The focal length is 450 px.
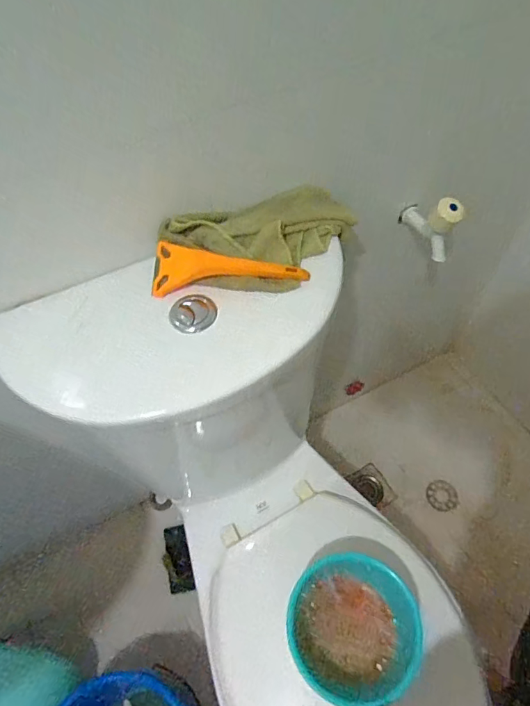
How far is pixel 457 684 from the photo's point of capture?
56.5 centimetres

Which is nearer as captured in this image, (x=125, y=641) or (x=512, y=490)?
(x=125, y=641)

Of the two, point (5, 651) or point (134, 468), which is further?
point (5, 651)

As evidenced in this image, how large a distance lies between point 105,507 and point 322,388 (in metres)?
0.560

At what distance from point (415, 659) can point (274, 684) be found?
0.204m

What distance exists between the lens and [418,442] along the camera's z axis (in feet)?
3.599

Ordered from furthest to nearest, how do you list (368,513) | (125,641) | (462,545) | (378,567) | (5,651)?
(462,545) → (125,641) → (5,651) → (368,513) → (378,567)

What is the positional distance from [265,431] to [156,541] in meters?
0.438

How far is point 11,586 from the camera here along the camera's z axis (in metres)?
0.853

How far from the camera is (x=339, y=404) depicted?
3.612 ft

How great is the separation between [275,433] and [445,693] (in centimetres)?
41.9

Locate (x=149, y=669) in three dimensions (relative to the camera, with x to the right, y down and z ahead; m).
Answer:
(-0.227, 0.624, 0.884)

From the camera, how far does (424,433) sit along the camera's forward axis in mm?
1099

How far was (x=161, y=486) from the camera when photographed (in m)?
0.732

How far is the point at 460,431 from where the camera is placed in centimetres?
109.2

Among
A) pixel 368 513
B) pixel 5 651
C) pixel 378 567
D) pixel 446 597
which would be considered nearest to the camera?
pixel 378 567

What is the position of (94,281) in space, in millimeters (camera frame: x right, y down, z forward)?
(-187, -78, 492)

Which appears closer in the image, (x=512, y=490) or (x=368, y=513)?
(x=368, y=513)

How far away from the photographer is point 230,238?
1.560ft

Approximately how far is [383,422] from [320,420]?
0.507 feet

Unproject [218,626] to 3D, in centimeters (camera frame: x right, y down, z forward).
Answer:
(-6.8, 40.1, 65.8)

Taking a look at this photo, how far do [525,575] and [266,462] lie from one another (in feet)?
2.106

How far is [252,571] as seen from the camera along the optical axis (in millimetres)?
674
